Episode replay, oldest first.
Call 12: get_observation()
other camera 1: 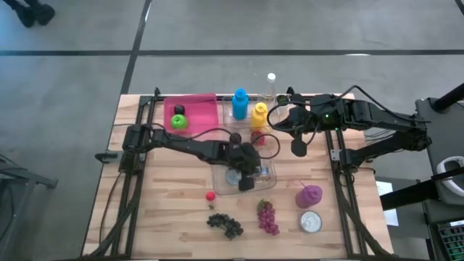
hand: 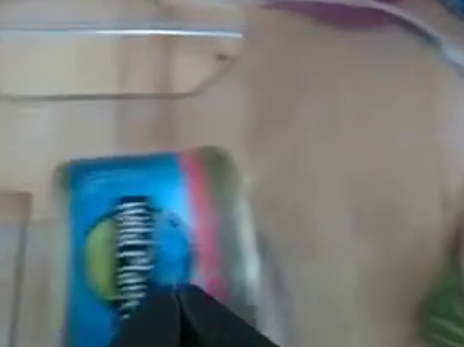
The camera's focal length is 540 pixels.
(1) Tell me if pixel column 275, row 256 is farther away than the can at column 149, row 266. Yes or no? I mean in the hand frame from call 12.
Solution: yes
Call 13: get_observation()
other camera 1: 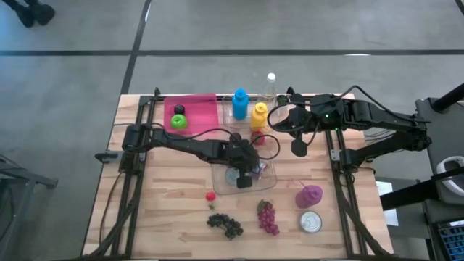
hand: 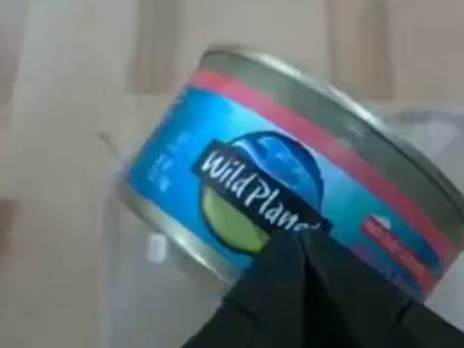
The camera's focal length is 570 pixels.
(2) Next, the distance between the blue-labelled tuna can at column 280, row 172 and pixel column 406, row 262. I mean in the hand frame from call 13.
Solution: around 1.3 in
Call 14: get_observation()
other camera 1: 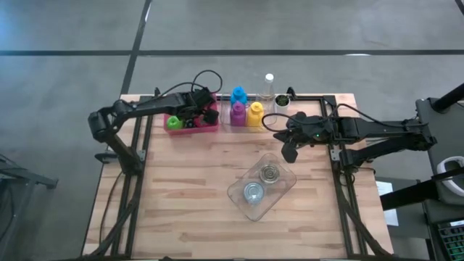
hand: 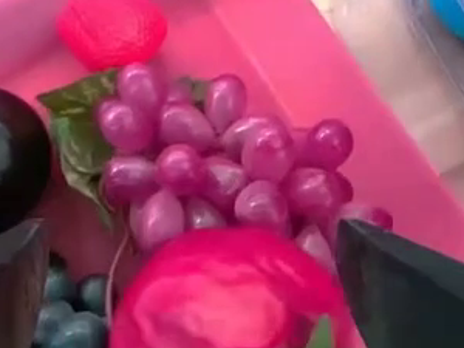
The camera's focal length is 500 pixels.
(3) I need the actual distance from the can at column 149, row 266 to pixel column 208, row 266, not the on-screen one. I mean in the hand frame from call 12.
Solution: around 0.5 in
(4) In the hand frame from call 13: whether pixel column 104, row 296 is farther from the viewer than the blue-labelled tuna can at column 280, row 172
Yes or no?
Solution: yes
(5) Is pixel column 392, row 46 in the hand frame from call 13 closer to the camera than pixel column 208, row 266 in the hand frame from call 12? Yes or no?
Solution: no
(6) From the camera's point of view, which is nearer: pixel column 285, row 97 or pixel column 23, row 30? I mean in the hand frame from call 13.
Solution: pixel column 285, row 97
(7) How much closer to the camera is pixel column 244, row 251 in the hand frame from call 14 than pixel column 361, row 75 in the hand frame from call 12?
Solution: 5.2 in
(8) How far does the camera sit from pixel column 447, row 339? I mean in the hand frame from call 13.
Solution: around 2.6 in
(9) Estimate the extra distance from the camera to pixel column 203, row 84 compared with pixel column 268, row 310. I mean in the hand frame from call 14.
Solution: around 2.7 in
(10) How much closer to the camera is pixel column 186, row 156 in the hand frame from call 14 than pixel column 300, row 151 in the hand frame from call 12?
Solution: 3.0 in
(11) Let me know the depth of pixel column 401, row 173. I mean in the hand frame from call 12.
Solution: around 10.0 in
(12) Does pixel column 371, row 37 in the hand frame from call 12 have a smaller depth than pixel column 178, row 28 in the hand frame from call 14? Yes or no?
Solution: no
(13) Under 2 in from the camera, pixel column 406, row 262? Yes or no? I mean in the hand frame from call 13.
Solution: no
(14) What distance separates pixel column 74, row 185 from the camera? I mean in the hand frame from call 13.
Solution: around 8.0 in
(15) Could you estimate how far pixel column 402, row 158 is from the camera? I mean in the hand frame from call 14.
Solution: around 6.6 in
